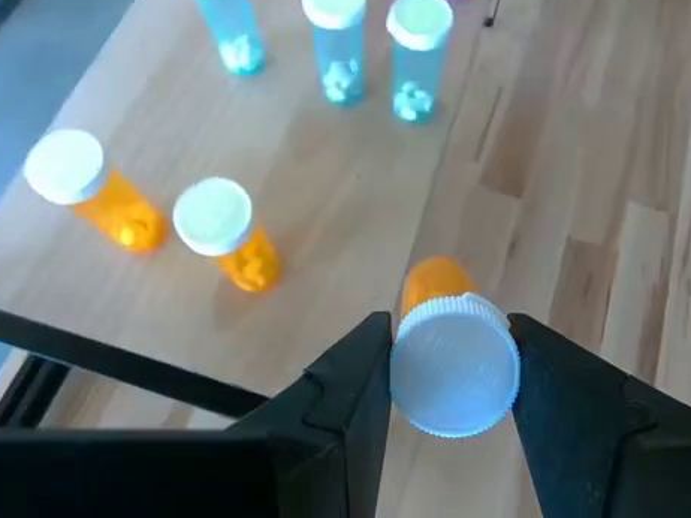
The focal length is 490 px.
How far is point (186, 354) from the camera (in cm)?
21.0
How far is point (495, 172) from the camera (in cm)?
42.1
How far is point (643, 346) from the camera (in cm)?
37.3
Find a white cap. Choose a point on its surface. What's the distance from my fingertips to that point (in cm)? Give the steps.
Where the fingertips would meet: at (457, 337), depth ≈ 11.0 cm
White cap: at (446, 358), depth ≈ 9.1 cm
Forward = object depth - fingertip depth = 9.1 - 11.0 = -1.9 cm
Right of the fingertips ≈ -0.4 cm
Down from the fingertips ≈ 0.1 cm
Total distance = √(forward² + right² + down²) = √((-1.9)² + (-0.4)² + 0.1²) = 1.9 cm
